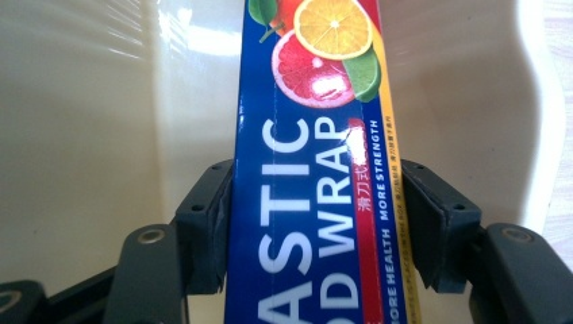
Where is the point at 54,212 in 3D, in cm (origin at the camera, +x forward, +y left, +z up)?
(10.1, 8.0, -1.7)

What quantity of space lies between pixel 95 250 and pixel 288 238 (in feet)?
0.320

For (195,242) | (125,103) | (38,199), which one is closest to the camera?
(195,242)

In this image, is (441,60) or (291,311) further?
(441,60)

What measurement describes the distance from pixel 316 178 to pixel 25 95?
92 mm

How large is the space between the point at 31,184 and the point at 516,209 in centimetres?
15.0

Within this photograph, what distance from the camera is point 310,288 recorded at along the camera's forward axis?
3.00 inches

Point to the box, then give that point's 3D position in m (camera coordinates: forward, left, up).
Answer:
(311, 203), at (0.082, -0.007, -0.011)

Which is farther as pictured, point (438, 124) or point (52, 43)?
point (438, 124)

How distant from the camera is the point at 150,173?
0.647 feet

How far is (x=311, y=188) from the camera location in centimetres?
8.3

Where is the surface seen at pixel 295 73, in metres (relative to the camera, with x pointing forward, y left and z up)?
(0.091, -0.003, 0.028)

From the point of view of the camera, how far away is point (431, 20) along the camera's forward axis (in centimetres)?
12.8

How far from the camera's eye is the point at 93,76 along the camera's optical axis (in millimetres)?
126

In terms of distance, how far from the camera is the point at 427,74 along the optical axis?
13.1cm

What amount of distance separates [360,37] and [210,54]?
139 millimetres

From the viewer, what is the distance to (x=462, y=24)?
11.0cm

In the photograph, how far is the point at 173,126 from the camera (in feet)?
0.687
